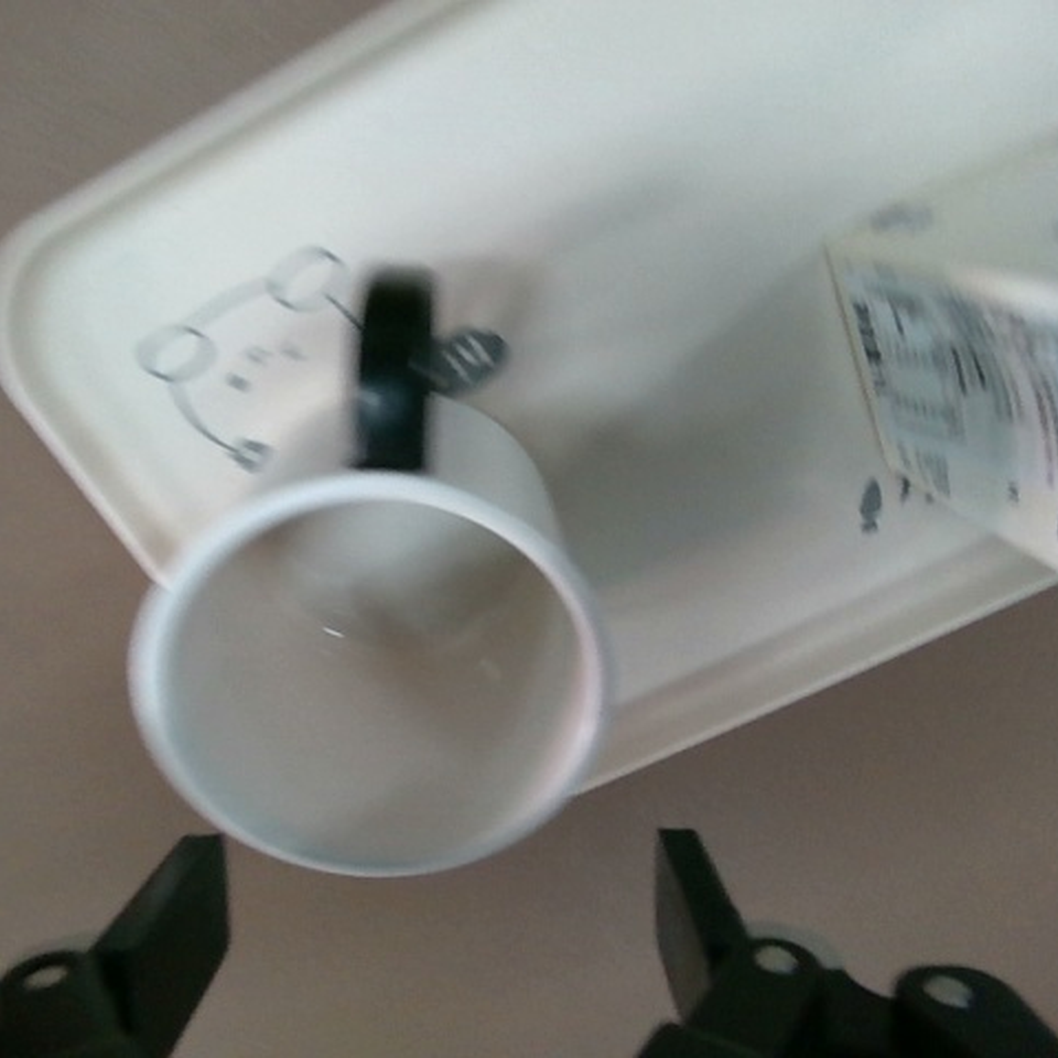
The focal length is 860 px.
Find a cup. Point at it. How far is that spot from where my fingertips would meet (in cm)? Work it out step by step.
Where the fingertips would meet: at (444, 861), depth ≈ 16.4 cm
Cup: at (366, 679), depth ≈ 24.4 cm
Forward = object depth − fingertip depth = 24.4 − 16.4 = 8.0 cm
Right of the fingertips ≈ -2.7 cm
Down from the fingertips ≈ -2.2 cm
Total distance = √(forward² + right² + down²) = √(8.0² + (-2.7)² + (-2.2)²) = 8.7 cm
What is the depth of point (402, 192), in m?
0.213
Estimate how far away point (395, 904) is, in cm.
31.3
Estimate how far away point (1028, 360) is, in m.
0.169
